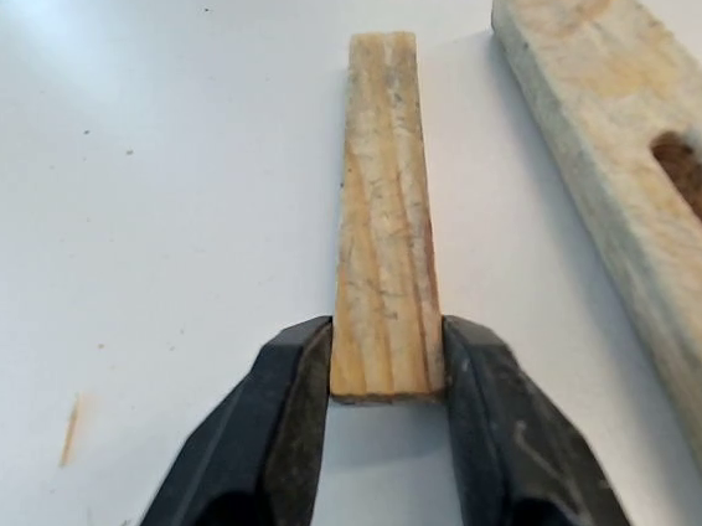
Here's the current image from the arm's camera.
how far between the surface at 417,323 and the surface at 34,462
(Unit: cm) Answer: My estimate is 10.9 cm.
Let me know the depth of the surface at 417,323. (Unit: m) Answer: About 0.089 m.
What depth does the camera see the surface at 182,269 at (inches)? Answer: That's 5.0 in.
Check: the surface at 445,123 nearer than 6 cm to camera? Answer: No
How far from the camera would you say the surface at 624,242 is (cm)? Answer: 8.6 cm.
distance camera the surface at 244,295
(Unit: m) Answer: Depth: 0.117 m.
